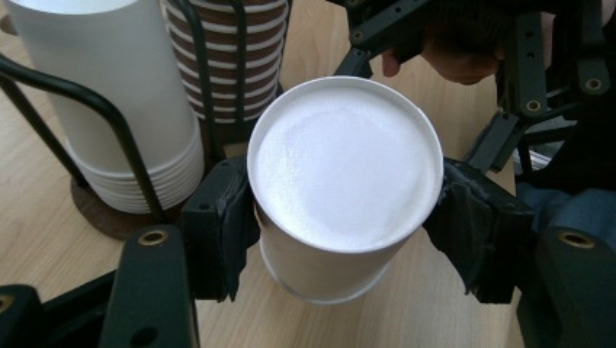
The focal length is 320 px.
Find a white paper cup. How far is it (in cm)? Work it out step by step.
Position in the image: (345, 154)
Edges: (256, 124), (405, 239)
Apparent size = √((405 - 256)² + (239 - 124)²) = 188 px
Real size ≈ 5.1 cm
Depth = focal length × real size / apparent size = 320 × 5.1 / 188 = 8.7 cm
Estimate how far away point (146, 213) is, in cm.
21.2
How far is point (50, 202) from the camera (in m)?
0.22
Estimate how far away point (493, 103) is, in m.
0.37
